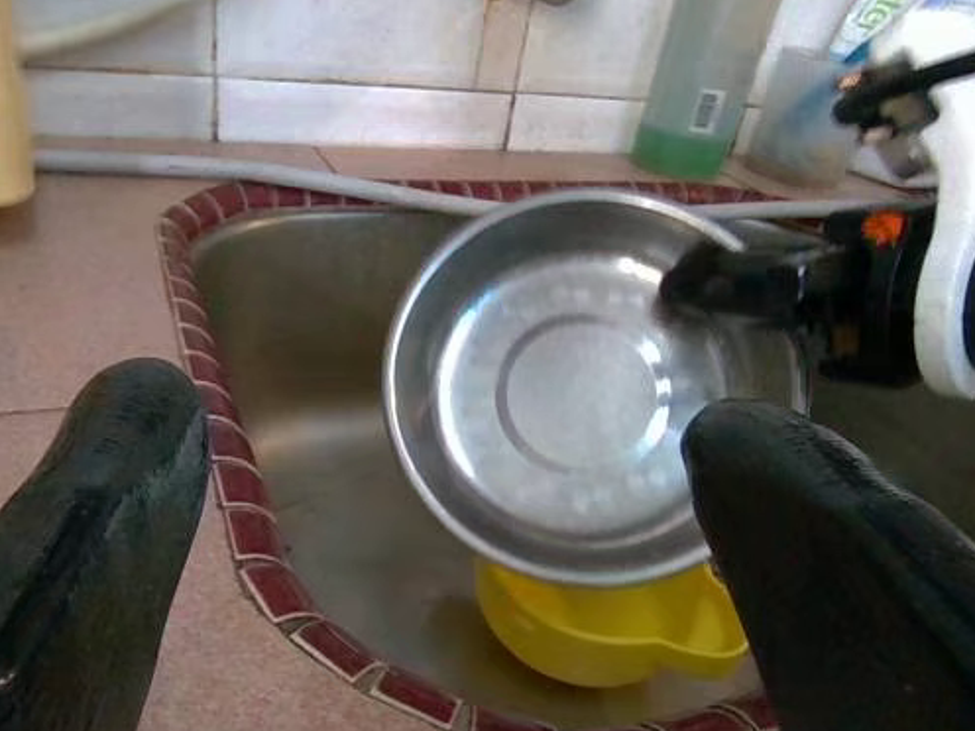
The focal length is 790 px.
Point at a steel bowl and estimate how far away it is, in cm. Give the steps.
Location: (543, 382)
Edges: (476, 550), (693, 215)
Size in the image = √((693 − 476)² + (550 − 215)²) = 399 px
Actual size ≈ 13.0 cm
Distance = focal length × actual size ÷ size in the image = 790 × 13.0 ÷ 399 = 25.7 cm
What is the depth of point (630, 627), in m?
0.31
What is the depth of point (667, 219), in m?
0.25
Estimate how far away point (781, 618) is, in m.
0.08
